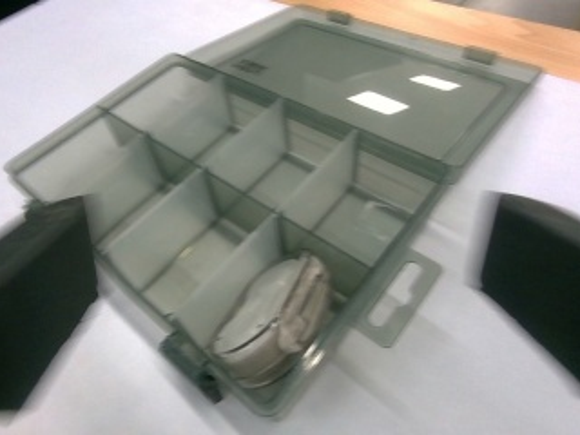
* **the flat beige roll end-to-end length:** 5.7 cm
* **camera range to the box:** 22.2 cm
* **the box seen at (240,171) → the flat beige roll seen at (276,321) length:** 10.2 cm
